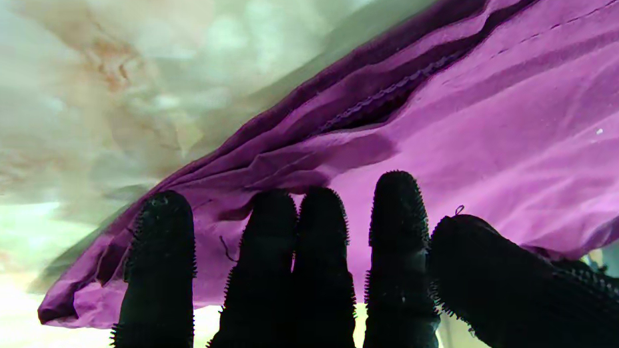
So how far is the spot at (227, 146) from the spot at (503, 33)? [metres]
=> Estimated: 0.078 metres.
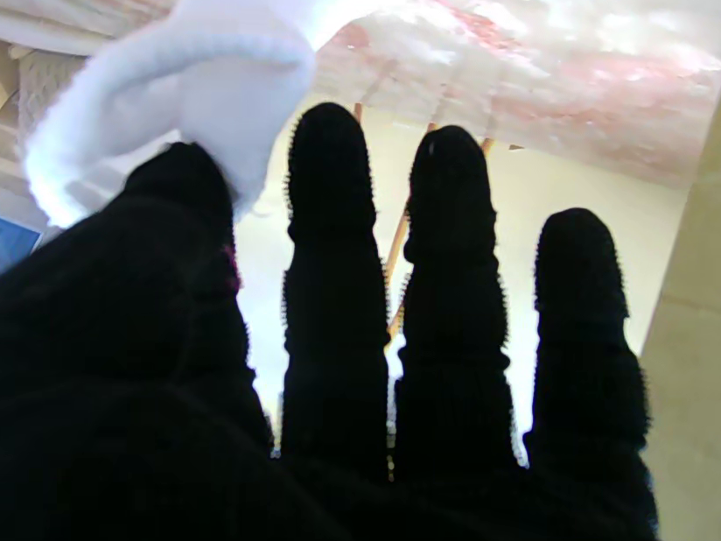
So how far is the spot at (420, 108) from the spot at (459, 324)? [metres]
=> Estimated: 0.321 metres.
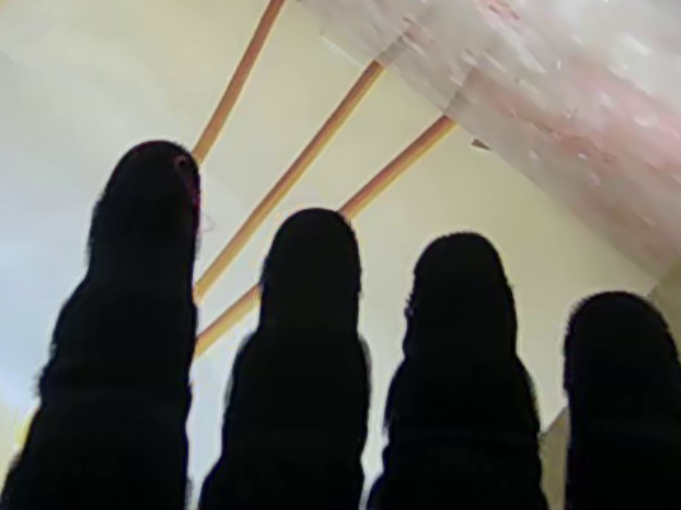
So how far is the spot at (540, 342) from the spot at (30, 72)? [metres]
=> Estimated: 0.445 metres.
